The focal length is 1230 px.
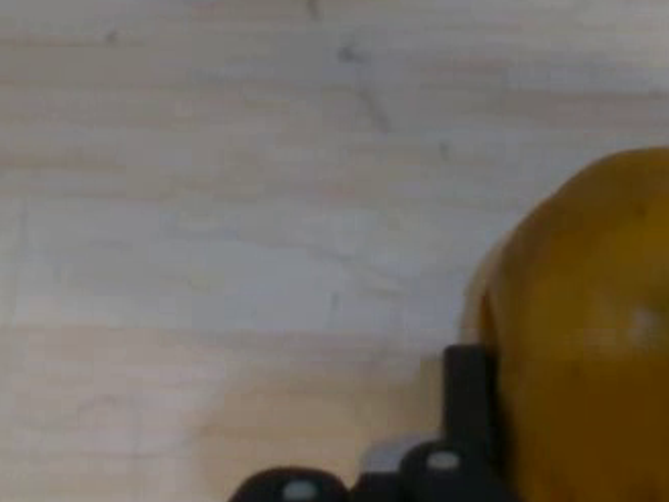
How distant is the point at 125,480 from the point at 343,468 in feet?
0.137

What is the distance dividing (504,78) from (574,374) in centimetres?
9.4

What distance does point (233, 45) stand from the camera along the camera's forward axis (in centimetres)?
25.2

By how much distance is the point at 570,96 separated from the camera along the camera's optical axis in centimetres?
24.0

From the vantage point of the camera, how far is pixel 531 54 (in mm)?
243

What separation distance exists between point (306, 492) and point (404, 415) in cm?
10.2

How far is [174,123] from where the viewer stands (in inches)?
9.89

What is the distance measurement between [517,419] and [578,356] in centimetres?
1.3

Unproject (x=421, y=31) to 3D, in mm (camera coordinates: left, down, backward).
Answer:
(-17, -44, -247)

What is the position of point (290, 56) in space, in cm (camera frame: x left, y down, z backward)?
(0.9, -4.0, -25.0)

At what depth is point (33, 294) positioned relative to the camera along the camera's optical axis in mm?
250

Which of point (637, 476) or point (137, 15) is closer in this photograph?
point (637, 476)

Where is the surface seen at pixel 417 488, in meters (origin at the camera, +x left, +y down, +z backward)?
(-0.009, 0.025, -0.133)

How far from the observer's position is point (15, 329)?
0.818 feet

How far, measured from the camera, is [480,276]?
0.238 m

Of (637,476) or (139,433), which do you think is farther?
(139,433)

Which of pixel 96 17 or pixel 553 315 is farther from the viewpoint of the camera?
pixel 96 17

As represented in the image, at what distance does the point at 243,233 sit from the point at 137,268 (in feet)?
0.072

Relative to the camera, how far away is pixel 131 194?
0.821 ft

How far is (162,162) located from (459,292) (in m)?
0.065

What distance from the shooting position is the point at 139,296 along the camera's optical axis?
0.247 m
